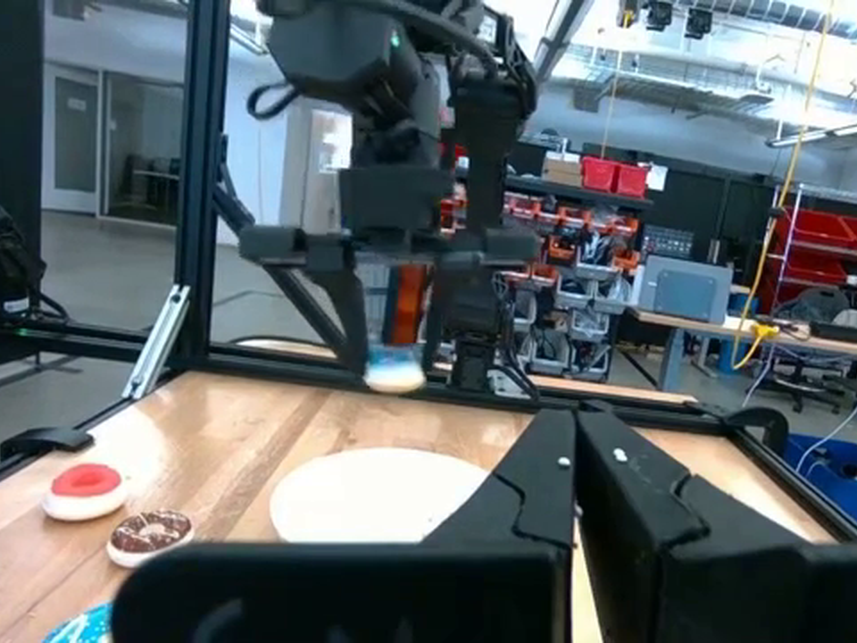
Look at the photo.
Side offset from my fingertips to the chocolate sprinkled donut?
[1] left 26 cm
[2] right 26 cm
[1]
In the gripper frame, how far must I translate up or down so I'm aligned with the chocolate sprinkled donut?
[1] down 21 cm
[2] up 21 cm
[1]
